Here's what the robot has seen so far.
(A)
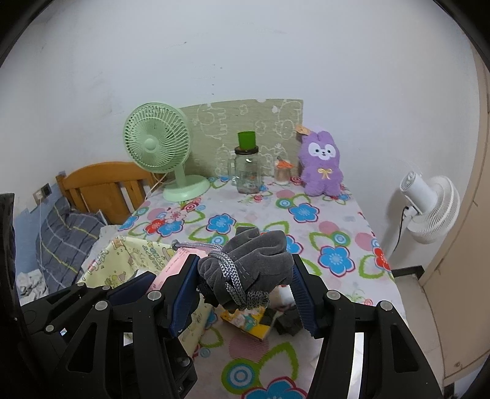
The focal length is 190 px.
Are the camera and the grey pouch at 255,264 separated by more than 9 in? no
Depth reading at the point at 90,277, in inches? about 9 in
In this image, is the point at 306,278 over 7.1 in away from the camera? no
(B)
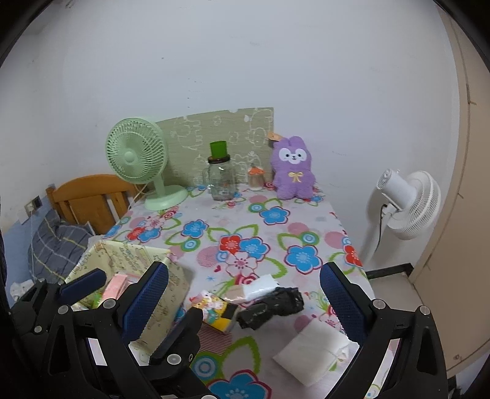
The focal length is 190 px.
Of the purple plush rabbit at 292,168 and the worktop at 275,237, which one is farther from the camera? the purple plush rabbit
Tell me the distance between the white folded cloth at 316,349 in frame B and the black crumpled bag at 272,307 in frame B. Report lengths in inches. about 4 in
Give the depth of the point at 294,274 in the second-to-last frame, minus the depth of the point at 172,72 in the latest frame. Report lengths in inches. -17 in
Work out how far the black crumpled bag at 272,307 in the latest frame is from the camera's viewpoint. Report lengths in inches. about 10 in
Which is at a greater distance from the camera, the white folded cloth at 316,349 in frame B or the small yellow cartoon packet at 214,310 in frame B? the small yellow cartoon packet
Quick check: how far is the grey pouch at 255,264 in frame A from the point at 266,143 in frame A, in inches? about 24 in
